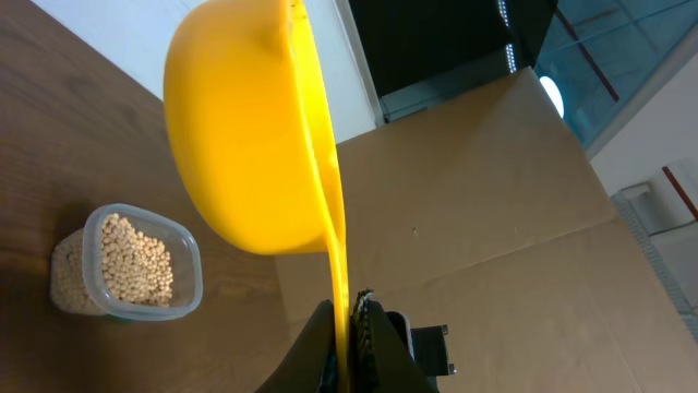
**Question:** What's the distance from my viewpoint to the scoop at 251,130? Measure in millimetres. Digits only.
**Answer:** 71

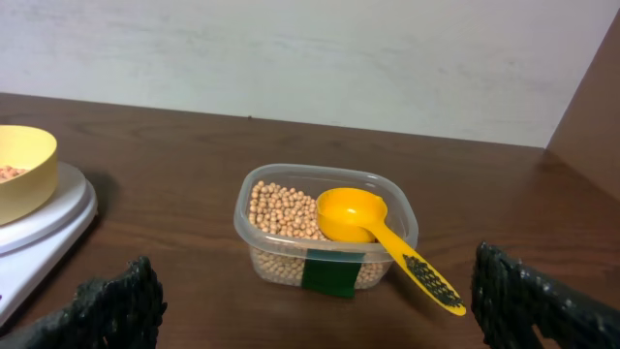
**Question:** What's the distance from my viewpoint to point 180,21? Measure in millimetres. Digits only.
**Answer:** 516

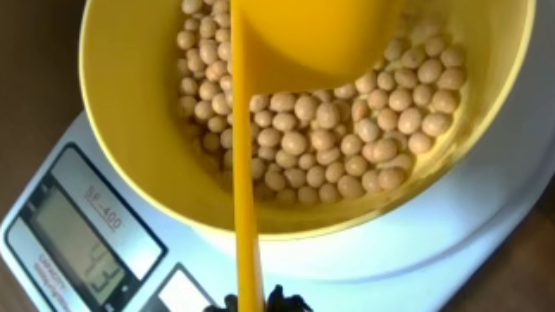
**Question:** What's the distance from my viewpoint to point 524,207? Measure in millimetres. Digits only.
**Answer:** 171

